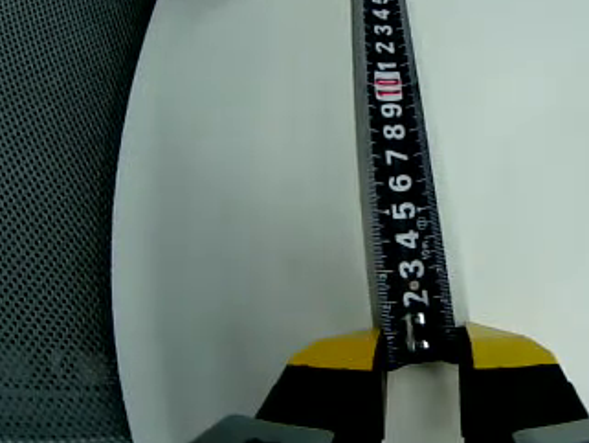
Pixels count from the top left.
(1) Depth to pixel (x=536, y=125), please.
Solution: 12.8 cm
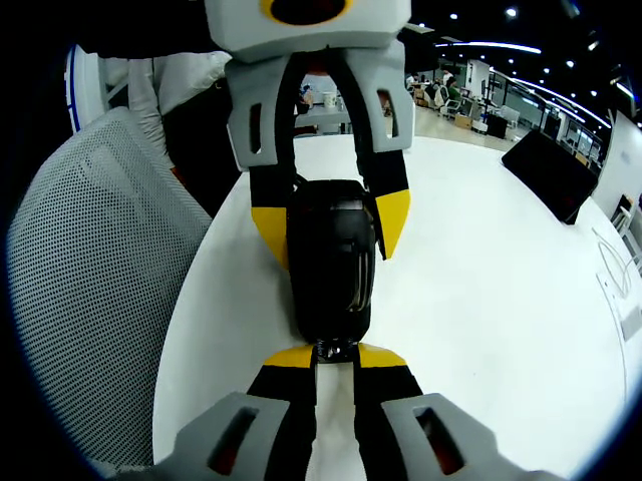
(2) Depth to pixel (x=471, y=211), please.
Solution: 22.8 cm
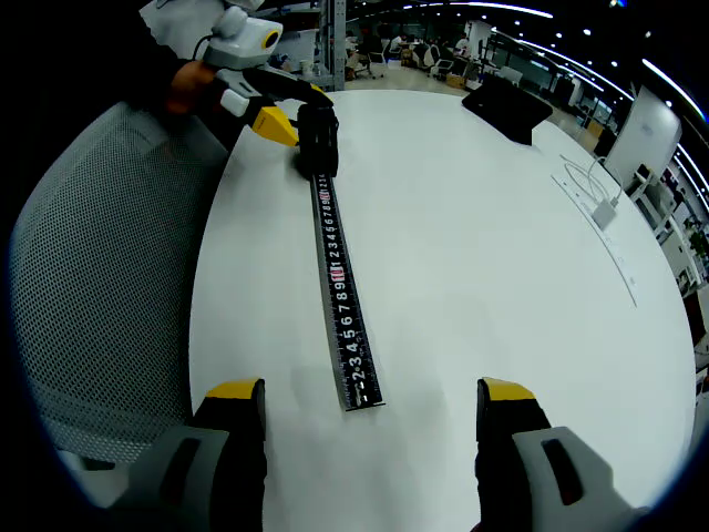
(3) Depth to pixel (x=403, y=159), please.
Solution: 29.8 cm
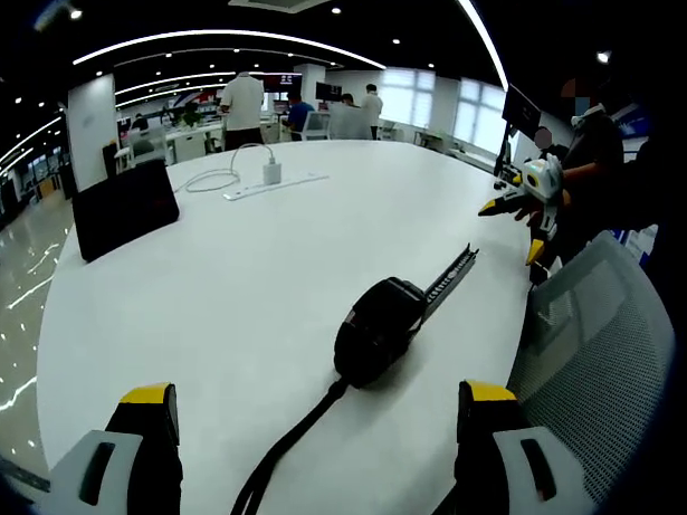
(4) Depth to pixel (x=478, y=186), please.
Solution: 95.6 cm
